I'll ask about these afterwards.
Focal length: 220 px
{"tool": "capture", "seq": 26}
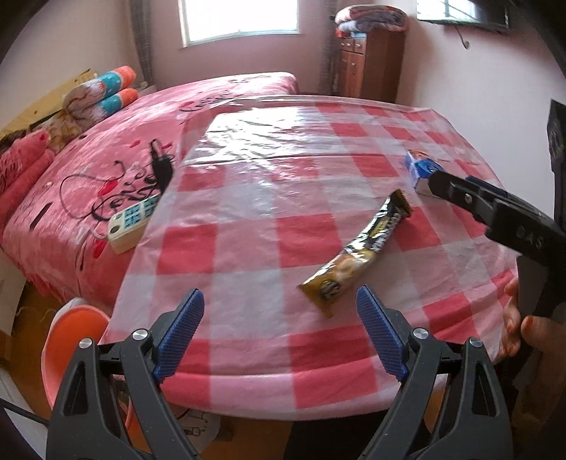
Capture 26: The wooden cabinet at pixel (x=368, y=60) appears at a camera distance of 109.2 cm.
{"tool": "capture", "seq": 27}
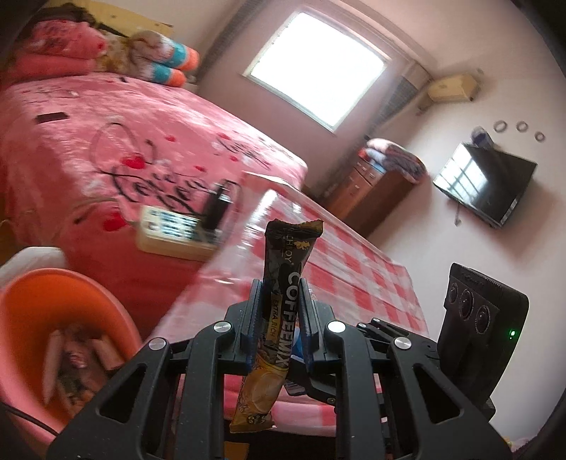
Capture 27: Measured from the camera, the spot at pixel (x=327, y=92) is 234.3 cm away.
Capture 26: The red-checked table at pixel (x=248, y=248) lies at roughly 18.8 cm from the camera.
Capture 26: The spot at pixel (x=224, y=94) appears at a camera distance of 88.4 cm.
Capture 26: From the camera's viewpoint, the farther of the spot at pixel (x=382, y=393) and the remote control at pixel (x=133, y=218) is the remote control at pixel (x=133, y=218).
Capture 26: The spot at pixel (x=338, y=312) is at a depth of 14.9 cm.
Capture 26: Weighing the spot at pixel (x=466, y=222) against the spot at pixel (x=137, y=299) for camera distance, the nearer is the spot at pixel (x=137, y=299).
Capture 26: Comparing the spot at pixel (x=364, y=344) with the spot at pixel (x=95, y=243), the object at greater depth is the spot at pixel (x=95, y=243).
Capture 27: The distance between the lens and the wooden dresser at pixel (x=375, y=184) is 163.6 cm.
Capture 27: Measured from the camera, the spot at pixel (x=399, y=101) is 205.3 cm away.
